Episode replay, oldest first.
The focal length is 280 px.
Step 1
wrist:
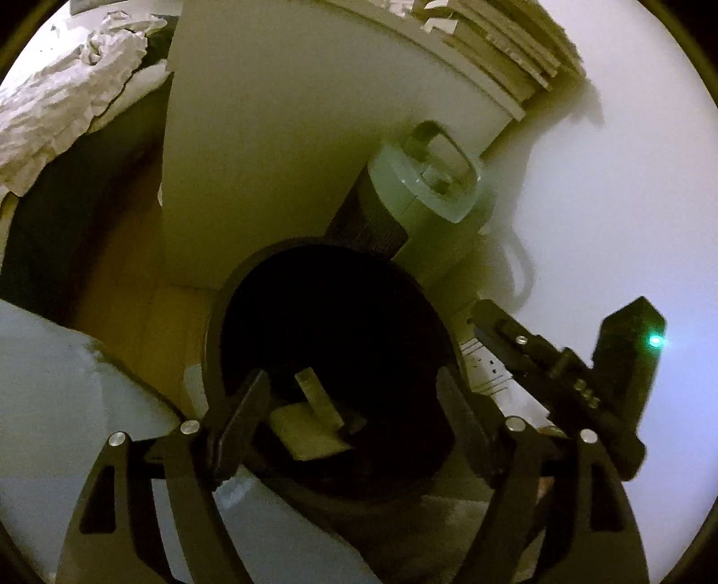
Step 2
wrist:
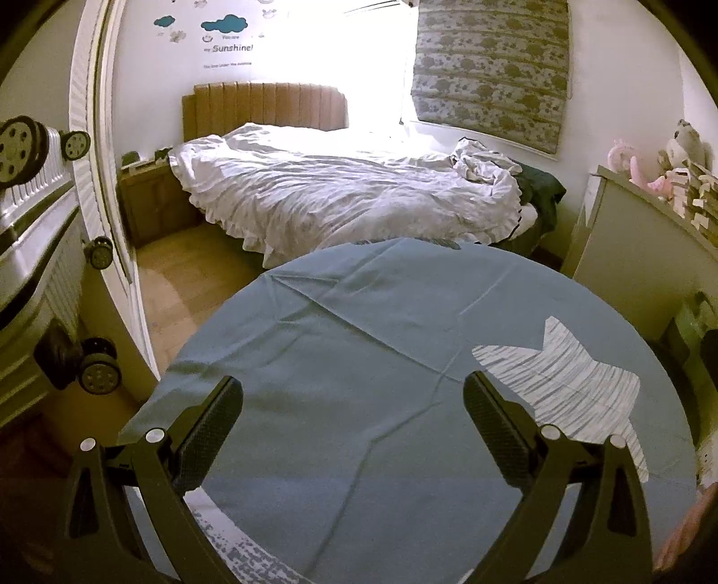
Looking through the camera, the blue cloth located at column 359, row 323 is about 22 cm away.
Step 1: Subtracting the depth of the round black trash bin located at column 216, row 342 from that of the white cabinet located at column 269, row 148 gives 19 cm.
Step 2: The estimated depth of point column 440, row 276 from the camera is 29 cm.
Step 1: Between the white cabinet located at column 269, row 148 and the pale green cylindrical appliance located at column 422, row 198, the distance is 26 cm.
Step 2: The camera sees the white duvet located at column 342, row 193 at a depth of 71 cm.
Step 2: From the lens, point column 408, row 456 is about 14 cm away.
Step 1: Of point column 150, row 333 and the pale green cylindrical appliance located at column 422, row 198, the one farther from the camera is point column 150, row 333.
